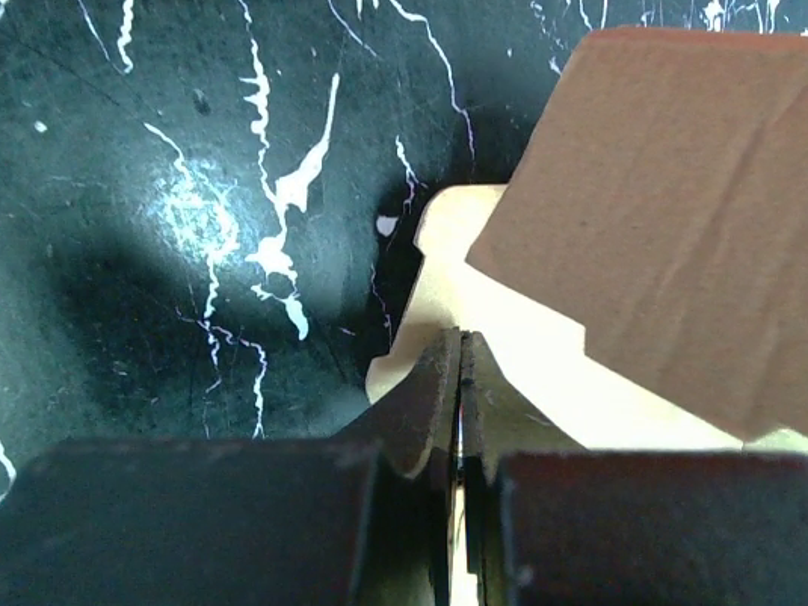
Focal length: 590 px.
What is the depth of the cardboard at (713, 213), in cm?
9.7
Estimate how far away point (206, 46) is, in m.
0.124
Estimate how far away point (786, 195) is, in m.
0.086
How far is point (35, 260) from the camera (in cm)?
11.2
